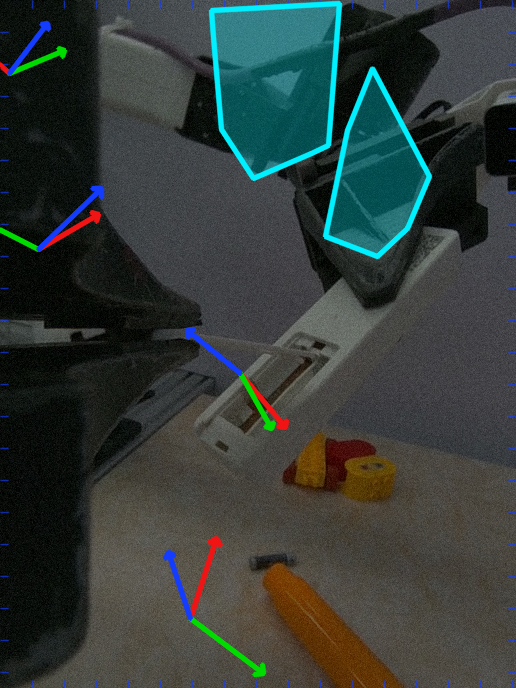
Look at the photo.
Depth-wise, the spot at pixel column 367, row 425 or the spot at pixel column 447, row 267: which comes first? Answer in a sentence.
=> Looking at the spot at pixel column 367, row 425 and the spot at pixel column 447, row 267, what sits nearer the lens is the spot at pixel column 447, row 267.
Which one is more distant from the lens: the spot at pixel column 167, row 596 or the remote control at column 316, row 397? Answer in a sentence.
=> Depth comparison of the spot at pixel column 167, row 596 and the remote control at column 316, row 397: the farther is the spot at pixel column 167, row 596.
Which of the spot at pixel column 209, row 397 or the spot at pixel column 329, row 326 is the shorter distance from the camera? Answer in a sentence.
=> The spot at pixel column 209, row 397 and the spot at pixel column 329, row 326 differ in depth, and the closer of them is the spot at pixel column 329, row 326.
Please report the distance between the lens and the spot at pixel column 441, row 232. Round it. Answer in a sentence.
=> The camera's distance to the spot at pixel column 441, row 232 comes out to 0.22 metres.
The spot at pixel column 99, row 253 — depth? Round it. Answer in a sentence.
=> Looking through the camera, the spot at pixel column 99, row 253 is about 0.07 metres away.
